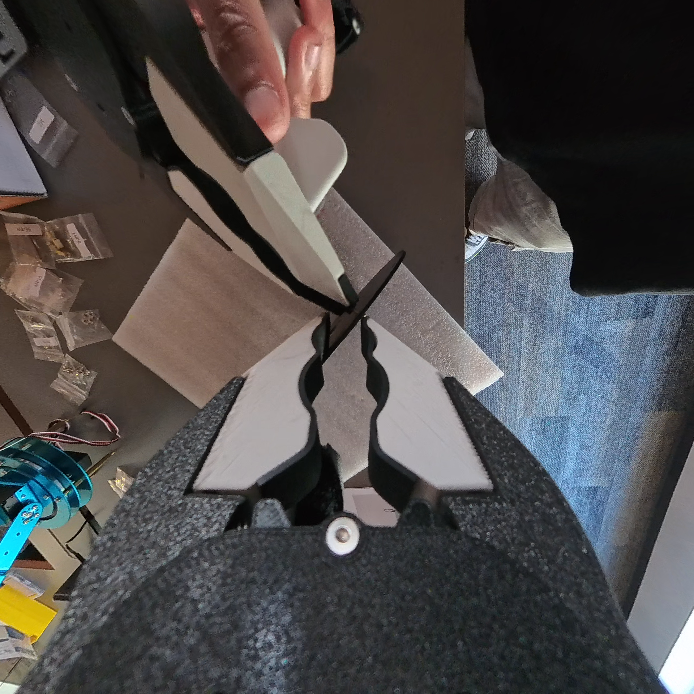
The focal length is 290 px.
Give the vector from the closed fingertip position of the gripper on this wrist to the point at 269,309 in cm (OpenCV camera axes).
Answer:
(-7.7, -2.2, 13.4)

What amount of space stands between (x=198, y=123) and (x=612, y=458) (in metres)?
2.172

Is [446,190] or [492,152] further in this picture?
[492,152]

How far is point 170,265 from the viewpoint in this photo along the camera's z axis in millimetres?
283

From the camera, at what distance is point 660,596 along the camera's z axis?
5.502 feet

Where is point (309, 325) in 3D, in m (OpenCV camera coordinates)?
(-0.016, -0.009, 0.123)

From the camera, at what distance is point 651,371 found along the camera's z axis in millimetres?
1344

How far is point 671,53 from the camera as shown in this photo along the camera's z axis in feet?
0.552

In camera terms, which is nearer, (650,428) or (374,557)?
(374,557)

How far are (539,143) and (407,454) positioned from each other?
0.360m

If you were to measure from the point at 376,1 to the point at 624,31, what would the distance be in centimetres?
15.5

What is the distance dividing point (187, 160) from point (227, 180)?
0.166 ft

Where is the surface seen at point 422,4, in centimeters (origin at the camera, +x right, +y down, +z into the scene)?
(4.9, -22.4, 19.0)

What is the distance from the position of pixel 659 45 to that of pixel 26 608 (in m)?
2.439

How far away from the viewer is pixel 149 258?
284 mm

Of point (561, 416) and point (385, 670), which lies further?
point (561, 416)

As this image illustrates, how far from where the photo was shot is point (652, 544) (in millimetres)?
1726

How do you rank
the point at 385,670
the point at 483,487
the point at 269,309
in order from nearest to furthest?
the point at 385,670
the point at 483,487
the point at 269,309

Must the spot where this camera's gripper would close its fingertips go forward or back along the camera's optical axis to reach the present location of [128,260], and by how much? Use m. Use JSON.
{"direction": "forward", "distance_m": 0.135}

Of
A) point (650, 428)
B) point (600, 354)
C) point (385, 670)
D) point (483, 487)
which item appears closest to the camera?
point (385, 670)

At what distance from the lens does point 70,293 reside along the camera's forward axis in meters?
0.306

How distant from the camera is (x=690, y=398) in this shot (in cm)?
137.3

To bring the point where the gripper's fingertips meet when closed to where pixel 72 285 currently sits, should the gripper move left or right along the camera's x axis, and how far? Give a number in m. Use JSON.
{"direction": "left", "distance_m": 0.287}

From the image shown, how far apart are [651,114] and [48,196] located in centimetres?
48.9

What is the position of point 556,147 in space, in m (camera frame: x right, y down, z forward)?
(0.200, -0.191, 0.279)

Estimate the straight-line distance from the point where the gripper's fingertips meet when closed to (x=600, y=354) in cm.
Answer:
166.6

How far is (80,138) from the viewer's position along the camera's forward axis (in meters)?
0.247
